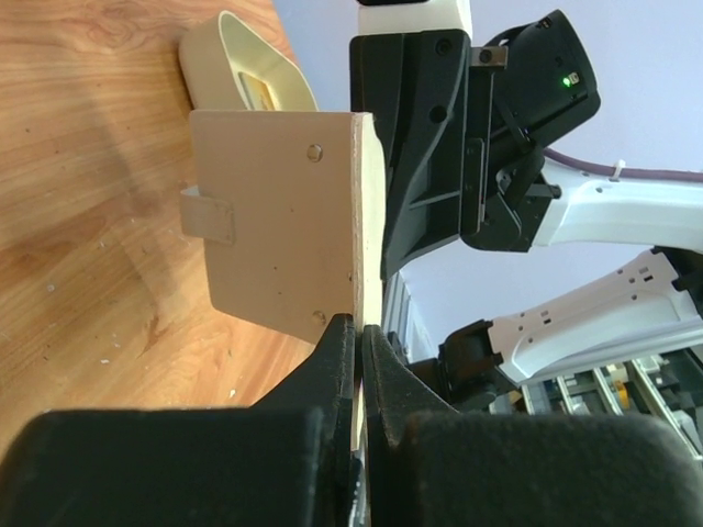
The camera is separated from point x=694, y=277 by 41.3cm.
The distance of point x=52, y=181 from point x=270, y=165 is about 13.5cm.
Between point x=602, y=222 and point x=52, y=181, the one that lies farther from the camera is point x=602, y=222.
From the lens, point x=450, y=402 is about 53.1cm away.
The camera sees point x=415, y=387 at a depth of 9.0cm.
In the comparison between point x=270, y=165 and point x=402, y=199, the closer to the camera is point x=270, y=165.
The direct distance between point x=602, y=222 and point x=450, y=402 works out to 26.5cm.
